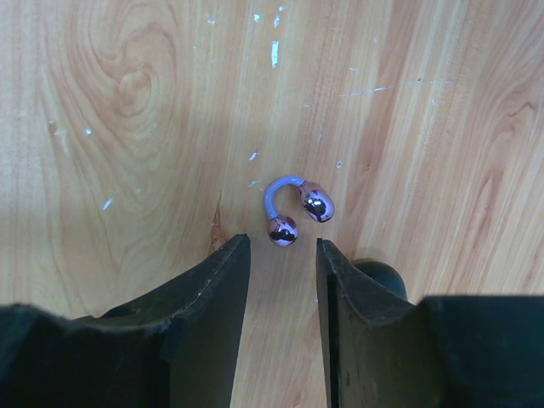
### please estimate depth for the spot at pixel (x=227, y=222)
The spot at pixel (x=227, y=222) sits about 14.7 cm away.

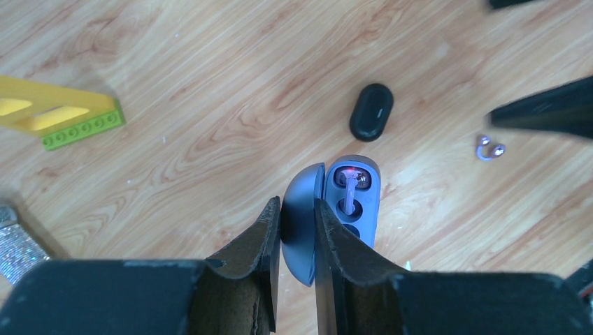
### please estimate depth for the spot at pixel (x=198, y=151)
The spot at pixel (x=198, y=151) sits about 35.4 cm away.

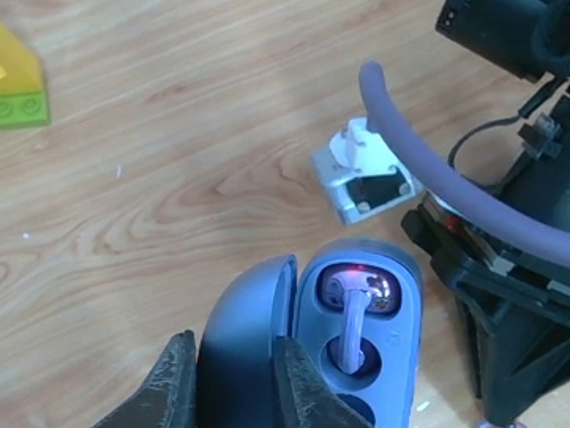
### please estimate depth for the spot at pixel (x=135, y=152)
The spot at pixel (x=135, y=152) sits about 40.2 cm away.

